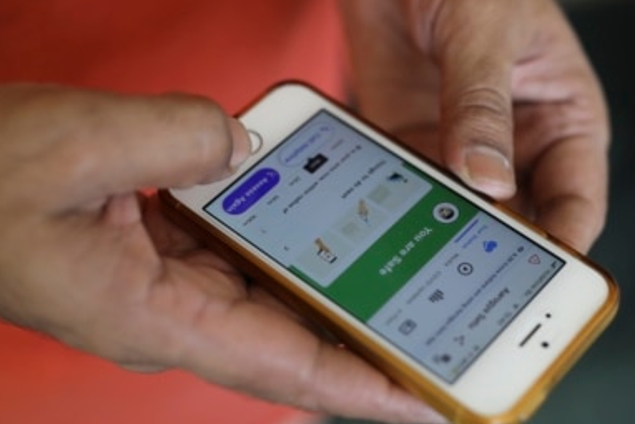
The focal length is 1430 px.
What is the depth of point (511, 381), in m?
0.42
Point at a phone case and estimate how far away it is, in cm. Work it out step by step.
Position in the image: (373, 350)
Endpoints: (167, 210), (559, 379)
Size in the image = √((559 - 167)² + (379 - 210)²) = 427 px
Real size ≈ 12.8 cm
Distance from the camera = focal length · real size / size in the image = 1430 · 12.8 / 427 = 42.9 cm
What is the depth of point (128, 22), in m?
0.48
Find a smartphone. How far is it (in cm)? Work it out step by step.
Position in the image: (403, 260)
Endpoints: (243, 163), (569, 366)
Size in the image = √((569 - 243)² + (366 - 163)²) = 384 px
Real size ≈ 12.0 cm
Distance from the camera = focal length · real size / size in the image = 1430 · 12.0 / 384 = 44.7 cm
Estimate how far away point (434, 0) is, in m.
0.48
